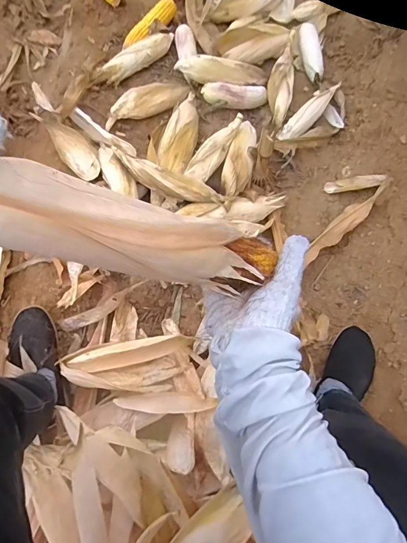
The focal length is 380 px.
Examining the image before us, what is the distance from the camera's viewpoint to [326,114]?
1000mm

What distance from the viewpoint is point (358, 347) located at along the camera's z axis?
2.553ft

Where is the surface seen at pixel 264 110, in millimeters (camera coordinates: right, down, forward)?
(169, -446, 1046)

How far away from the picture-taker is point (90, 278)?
0.798 meters

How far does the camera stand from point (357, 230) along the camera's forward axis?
2.946 ft

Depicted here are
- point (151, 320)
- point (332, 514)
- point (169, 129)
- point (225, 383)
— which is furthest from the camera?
point (169, 129)

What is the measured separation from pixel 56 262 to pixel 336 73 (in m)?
0.905

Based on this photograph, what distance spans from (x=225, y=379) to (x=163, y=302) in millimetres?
538

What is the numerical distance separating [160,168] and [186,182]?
0.071 meters

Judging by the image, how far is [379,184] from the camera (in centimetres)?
87.1

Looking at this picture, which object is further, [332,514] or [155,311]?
[155,311]

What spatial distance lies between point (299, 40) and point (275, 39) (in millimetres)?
82

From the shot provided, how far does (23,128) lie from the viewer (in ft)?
3.340

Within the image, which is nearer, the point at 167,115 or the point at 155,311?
the point at 155,311

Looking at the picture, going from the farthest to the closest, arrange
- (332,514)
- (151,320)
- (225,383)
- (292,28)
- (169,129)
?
(292,28), (169,129), (151,320), (225,383), (332,514)

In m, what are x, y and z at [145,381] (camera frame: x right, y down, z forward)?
(-0.116, 0.219, 0.754)

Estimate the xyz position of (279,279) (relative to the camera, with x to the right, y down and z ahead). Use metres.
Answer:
(0.074, 0.008, 0.369)

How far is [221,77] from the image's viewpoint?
3.236 ft

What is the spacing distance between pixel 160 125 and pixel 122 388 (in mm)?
647

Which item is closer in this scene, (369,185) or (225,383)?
(225,383)

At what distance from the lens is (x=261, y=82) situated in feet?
3.407

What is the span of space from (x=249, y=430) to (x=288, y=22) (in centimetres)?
117.8

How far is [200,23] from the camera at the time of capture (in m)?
1.061
